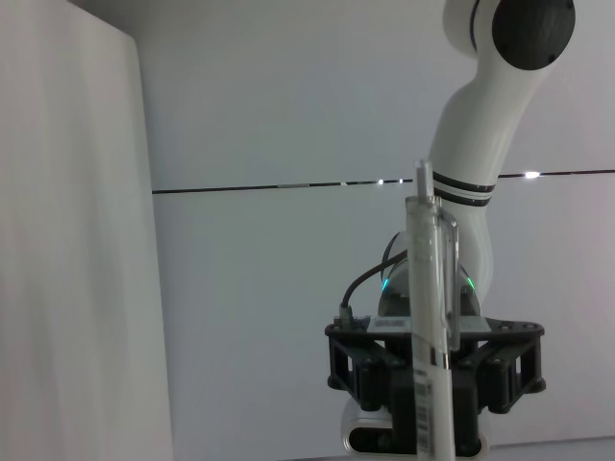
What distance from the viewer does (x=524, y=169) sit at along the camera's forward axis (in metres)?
0.84

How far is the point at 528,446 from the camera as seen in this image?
876 millimetres

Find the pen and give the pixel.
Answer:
(430,288)

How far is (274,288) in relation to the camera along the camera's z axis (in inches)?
33.05

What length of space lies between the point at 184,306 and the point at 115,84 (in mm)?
346

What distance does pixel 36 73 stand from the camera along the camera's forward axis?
15.30 inches

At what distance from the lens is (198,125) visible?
0.79 metres

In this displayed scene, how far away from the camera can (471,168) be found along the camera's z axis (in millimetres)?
427

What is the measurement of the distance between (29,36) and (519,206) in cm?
67.4

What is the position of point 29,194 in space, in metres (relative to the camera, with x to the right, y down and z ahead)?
(-0.178, -0.023, 0.367)

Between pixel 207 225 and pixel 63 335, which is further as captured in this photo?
pixel 207 225

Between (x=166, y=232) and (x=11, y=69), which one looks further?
(x=166, y=232)

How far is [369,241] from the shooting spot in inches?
33.01

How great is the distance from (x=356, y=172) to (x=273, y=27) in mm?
223

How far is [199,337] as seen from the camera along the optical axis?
2.761 ft

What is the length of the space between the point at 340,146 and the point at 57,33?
0.45 metres

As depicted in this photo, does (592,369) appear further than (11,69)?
Yes

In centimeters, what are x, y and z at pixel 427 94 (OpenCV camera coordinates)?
(15.7, -19.1, 81.3)
